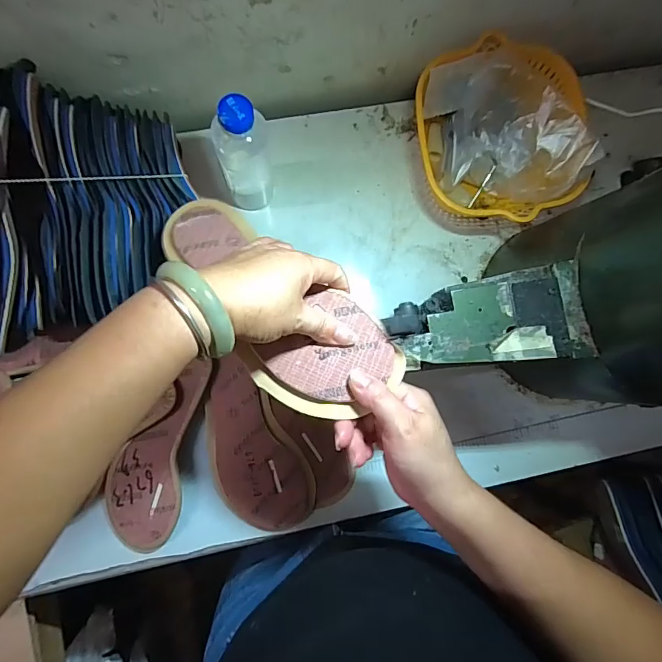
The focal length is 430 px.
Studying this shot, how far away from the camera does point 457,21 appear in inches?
18.96

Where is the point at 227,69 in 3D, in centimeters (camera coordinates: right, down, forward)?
(-11.7, -29.5, 48.1)

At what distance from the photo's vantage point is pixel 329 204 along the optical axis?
558 mm

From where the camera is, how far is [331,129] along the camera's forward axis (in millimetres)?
565

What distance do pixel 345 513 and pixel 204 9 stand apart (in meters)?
0.561

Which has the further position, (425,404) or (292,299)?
(425,404)

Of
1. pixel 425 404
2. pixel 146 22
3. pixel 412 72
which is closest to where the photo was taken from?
pixel 425 404

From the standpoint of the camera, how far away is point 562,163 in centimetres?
51.0

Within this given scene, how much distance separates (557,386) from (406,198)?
1.052 ft

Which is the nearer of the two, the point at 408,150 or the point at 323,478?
the point at 323,478

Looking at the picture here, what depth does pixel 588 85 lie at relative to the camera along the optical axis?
60.2cm

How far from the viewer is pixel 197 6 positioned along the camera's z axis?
39.7 centimetres

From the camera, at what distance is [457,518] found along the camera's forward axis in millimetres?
314

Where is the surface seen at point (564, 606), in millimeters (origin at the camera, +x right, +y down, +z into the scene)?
(161, 191, 294)

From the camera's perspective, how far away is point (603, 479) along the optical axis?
0.616 m

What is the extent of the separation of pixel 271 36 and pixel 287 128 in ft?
0.383

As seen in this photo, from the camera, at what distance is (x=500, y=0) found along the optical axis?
1.513 ft

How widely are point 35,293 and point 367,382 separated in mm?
363

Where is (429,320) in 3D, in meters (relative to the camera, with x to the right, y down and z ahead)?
(0.085, -0.009, 0.366)

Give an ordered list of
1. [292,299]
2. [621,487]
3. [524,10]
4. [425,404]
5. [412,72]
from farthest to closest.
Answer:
[621,487]
[412,72]
[524,10]
[425,404]
[292,299]

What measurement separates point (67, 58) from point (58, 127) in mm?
72

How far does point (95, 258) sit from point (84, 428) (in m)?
0.258
